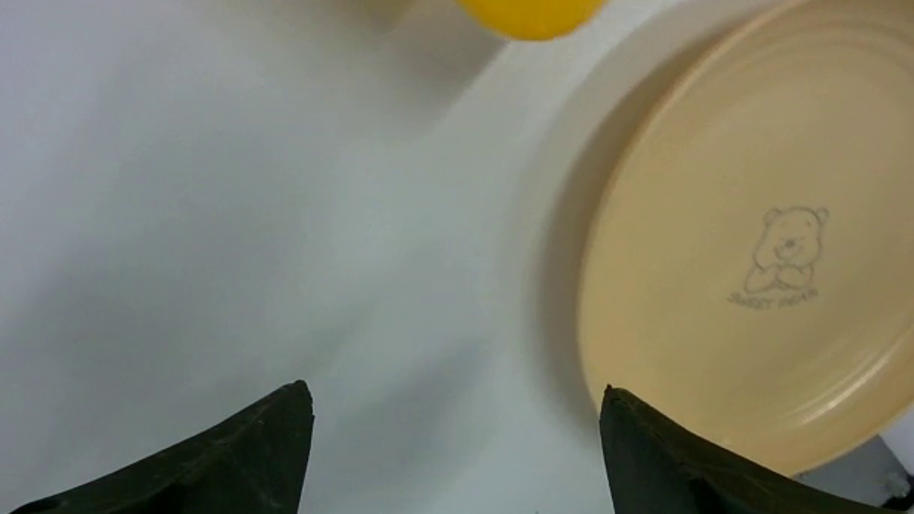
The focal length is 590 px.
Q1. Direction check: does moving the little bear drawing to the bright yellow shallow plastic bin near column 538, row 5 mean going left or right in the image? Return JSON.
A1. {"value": "left"}

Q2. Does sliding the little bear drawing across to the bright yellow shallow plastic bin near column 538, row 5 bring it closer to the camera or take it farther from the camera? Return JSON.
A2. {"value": "closer"}

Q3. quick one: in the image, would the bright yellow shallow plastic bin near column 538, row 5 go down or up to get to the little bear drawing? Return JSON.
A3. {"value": "down"}

